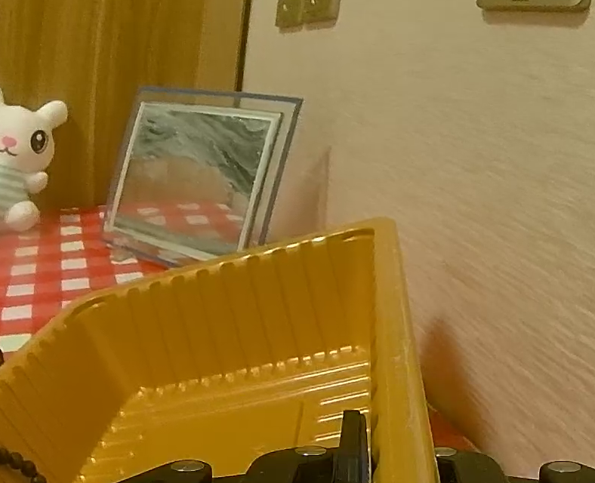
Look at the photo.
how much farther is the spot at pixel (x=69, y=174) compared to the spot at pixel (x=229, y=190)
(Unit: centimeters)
roughly 22 cm

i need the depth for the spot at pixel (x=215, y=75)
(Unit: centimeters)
roughly 75 cm

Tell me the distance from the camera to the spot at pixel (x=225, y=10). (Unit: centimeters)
roughly 72 cm

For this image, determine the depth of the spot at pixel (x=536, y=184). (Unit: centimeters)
roughly 26 cm

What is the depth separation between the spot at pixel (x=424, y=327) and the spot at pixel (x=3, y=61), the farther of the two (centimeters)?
roughly 28 cm

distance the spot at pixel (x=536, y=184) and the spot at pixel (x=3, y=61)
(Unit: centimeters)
roughly 66 cm

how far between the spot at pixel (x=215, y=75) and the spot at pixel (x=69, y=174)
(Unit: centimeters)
roughly 24 cm

